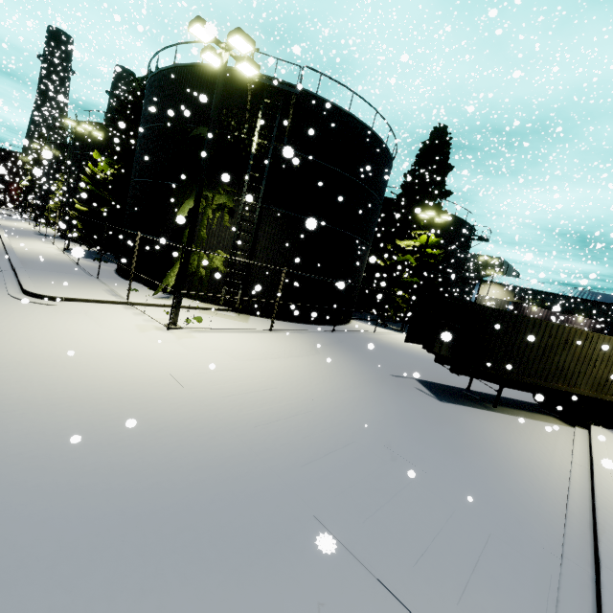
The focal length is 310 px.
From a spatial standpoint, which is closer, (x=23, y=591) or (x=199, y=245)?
(x=23, y=591)

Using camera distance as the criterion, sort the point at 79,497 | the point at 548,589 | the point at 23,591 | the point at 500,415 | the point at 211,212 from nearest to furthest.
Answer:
the point at 23,591
the point at 79,497
the point at 548,589
the point at 500,415
the point at 211,212

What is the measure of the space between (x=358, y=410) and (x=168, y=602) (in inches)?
248

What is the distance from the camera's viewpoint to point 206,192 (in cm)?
1619

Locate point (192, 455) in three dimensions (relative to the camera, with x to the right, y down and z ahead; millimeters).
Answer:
(-1943, 2549, 5246)

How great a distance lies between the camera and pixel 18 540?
10.8 feet

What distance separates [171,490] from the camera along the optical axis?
443 centimetres

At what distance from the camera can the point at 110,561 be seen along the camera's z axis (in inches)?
130

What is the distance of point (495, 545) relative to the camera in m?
4.91

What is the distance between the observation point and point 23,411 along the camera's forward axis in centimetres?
531

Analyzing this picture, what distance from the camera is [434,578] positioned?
4047 millimetres

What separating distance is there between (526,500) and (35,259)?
26090 mm

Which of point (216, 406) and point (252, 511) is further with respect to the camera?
point (216, 406)

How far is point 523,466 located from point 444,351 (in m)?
4.28

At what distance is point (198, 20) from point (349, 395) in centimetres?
1239

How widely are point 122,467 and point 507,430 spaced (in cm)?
1084

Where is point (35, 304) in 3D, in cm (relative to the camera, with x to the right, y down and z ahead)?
(-961, -9, 1089)

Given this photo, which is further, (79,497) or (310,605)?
(79,497)

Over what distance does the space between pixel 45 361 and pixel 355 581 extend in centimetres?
777

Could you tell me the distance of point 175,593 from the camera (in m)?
3.16

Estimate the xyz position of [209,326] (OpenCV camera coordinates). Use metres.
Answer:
(-4.17, 0.84, 13.13)

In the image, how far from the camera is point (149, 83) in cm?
1839

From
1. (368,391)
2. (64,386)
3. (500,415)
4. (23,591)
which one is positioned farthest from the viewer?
(500,415)
